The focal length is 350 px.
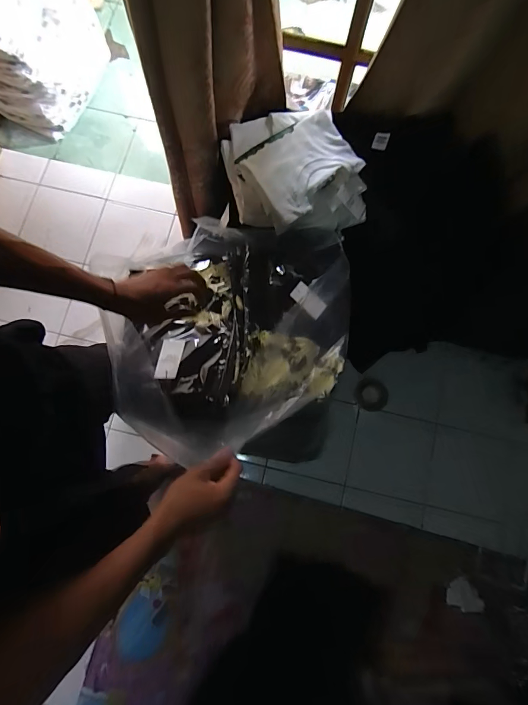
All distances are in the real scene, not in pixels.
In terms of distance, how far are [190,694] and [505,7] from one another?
1963mm

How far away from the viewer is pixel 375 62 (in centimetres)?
73.0

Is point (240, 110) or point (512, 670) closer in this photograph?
point (240, 110)

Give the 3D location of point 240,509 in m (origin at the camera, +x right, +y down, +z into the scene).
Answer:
(-0.097, 0.656, 1.468)

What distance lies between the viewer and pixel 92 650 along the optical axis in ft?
3.935

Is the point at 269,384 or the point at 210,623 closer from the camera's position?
the point at 269,384

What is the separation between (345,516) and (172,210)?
1.447 metres

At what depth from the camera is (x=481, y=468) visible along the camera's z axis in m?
1.313

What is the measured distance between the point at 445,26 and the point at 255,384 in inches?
29.42

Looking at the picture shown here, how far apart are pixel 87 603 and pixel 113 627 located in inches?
43.70

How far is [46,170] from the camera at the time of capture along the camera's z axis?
60.85 inches

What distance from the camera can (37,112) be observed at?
4.875 feet

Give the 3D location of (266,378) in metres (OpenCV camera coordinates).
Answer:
(0.005, 0.052, 0.684)

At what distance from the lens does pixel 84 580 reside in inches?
16.06

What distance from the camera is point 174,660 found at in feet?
3.978

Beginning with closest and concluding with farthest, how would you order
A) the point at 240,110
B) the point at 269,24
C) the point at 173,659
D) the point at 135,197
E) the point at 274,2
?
the point at 274,2, the point at 269,24, the point at 240,110, the point at 173,659, the point at 135,197

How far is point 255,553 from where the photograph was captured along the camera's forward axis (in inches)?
53.02

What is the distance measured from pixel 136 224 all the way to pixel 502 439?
171.7 cm

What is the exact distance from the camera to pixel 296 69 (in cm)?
120.5

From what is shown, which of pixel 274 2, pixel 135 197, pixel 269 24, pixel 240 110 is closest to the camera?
pixel 274 2

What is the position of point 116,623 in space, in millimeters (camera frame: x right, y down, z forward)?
(-519, 952, 1229)

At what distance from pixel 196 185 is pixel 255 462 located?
0.961 m

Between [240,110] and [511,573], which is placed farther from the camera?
[511,573]
